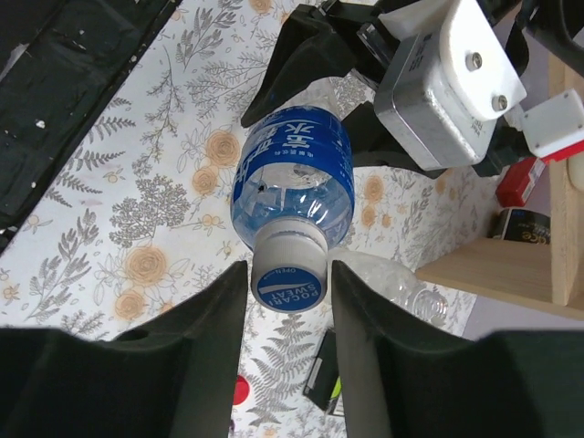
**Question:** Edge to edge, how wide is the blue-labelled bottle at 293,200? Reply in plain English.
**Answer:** It measures about 2.3 in.

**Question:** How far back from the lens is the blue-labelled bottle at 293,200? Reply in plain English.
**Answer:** About 6.1 in.

